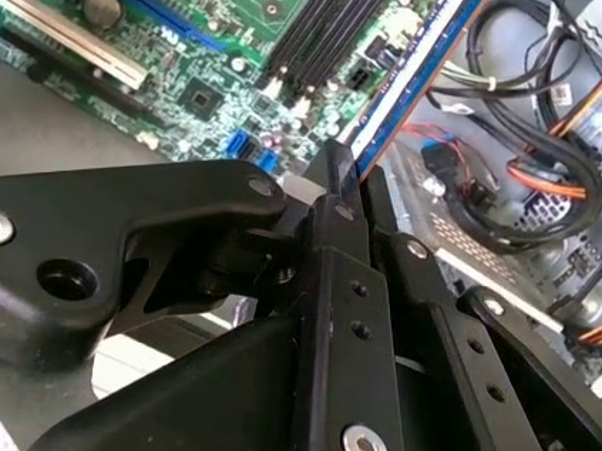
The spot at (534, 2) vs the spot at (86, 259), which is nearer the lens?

The spot at (86, 259)

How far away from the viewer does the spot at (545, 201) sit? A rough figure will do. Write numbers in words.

Fifteen inches

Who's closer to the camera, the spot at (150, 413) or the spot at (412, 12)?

The spot at (150, 413)

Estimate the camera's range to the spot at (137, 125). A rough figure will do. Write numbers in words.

Fourteen inches

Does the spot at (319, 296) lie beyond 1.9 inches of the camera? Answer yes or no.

Yes

